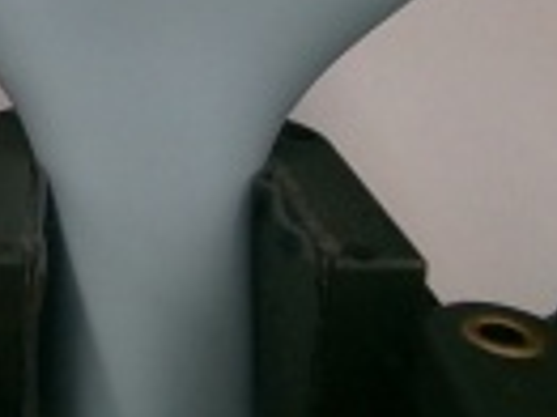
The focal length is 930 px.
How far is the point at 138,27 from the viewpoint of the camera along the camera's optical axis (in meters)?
0.077

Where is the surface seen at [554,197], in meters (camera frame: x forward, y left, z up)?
(0.360, -0.093, 0.005)

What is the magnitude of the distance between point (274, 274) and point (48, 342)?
2.3cm

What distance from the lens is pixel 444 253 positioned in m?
0.332

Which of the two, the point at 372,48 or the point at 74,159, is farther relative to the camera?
the point at 372,48

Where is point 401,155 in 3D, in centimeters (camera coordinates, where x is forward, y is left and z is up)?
(34.5, -4.1, 1.9)

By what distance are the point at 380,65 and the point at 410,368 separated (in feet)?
0.951

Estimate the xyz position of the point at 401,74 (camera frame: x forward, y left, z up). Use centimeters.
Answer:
(36.2, -4.4, 5.0)

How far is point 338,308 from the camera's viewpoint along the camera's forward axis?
0.077m

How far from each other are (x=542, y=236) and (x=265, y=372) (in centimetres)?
27.4

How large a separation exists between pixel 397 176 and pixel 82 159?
0.261 meters

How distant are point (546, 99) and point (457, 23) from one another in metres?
0.043

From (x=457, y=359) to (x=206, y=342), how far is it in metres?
0.026

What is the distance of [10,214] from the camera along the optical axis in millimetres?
78

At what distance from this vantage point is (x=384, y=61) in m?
0.361

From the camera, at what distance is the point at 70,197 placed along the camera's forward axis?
0.087 meters

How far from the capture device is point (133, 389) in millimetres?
90

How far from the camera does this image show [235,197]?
0.090 metres

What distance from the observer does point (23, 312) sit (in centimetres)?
7.3
